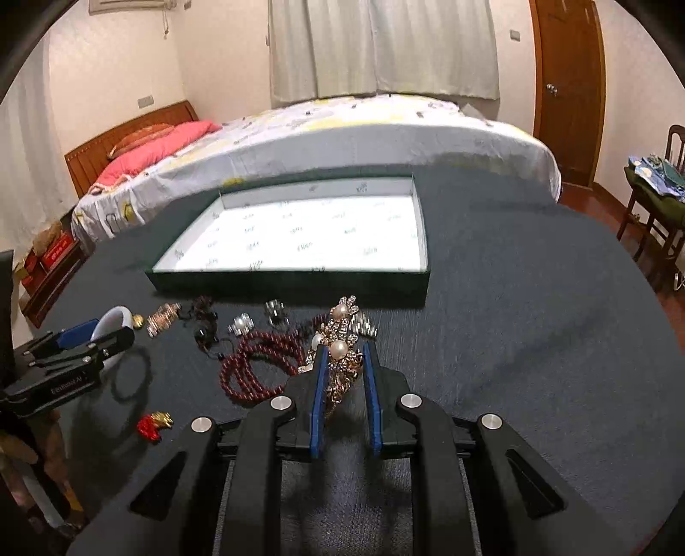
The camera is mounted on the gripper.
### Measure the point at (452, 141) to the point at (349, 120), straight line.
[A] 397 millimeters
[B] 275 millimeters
[B] 275 millimeters

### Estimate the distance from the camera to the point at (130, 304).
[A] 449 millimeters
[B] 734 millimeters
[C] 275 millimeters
[C] 275 millimeters

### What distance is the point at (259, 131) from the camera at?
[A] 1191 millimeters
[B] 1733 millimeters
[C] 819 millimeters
[C] 819 millimeters

